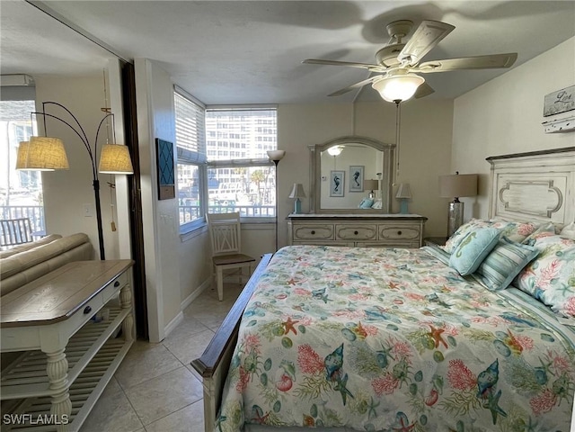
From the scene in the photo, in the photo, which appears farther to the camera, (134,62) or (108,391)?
(134,62)

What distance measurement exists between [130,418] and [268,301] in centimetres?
118

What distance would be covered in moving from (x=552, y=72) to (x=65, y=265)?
3.96 metres

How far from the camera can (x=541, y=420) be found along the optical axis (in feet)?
4.13

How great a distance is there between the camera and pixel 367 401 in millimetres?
1320

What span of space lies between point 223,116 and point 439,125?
9.69ft

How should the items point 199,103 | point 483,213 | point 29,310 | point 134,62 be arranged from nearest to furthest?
point 29,310, point 134,62, point 483,213, point 199,103

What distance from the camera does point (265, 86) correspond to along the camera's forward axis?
3.31 meters

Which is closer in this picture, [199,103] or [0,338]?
[0,338]

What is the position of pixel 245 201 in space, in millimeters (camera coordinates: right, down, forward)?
(-605, -215, 4344)

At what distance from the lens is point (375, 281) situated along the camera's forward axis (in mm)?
2016

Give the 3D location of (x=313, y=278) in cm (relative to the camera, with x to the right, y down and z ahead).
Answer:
(18, 43, 206)

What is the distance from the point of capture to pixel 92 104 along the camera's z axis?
2367 millimetres

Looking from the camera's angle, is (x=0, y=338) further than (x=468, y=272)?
No

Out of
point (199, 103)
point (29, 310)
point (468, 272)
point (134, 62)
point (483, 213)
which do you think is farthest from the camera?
point (199, 103)

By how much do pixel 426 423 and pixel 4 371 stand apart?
7.39 ft

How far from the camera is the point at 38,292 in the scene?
1742mm

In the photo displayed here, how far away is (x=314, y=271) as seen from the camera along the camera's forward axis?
2.21m

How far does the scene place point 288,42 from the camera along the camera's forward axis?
2.22m

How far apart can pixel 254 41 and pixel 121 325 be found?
8.57 ft

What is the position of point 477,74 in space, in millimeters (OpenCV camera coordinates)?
(1868, -1391, 2949)

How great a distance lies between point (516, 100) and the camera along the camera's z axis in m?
2.77

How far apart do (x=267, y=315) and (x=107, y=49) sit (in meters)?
2.27
